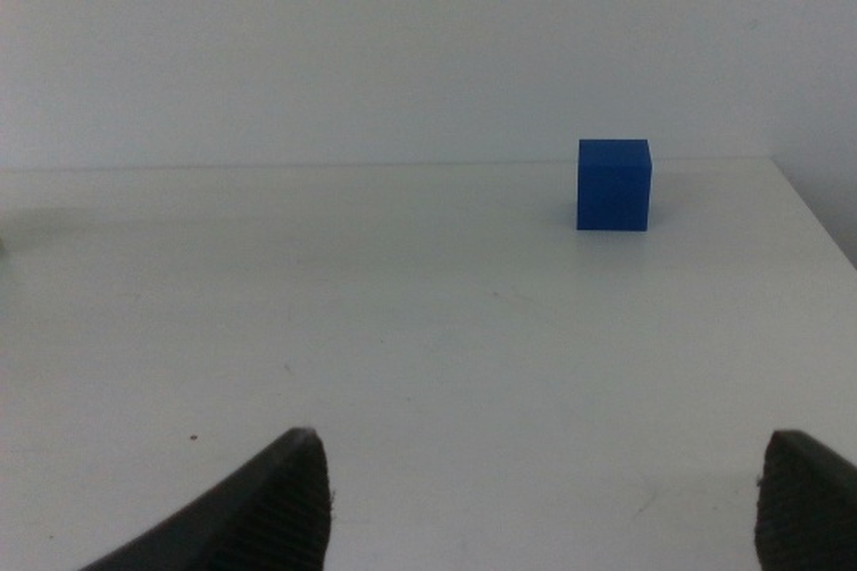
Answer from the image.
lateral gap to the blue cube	right 7 centimetres
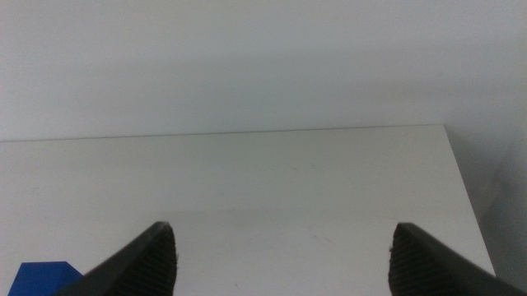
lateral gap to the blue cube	left 24 centimetres
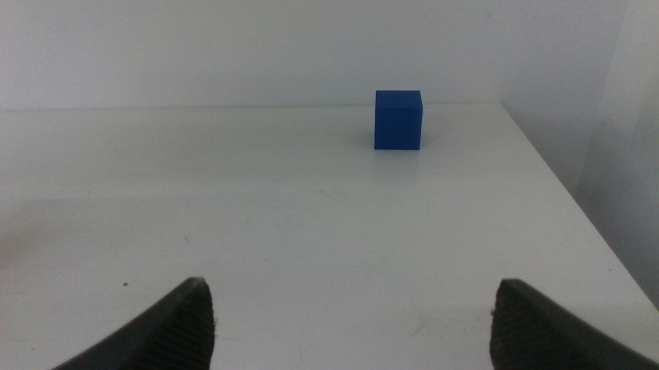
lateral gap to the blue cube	right 7 centimetres
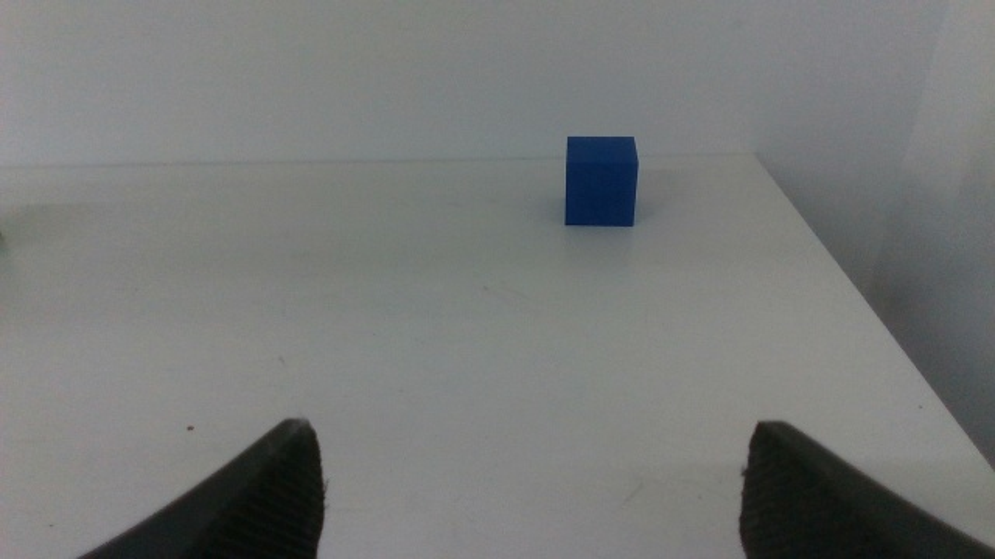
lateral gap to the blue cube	right 7 centimetres
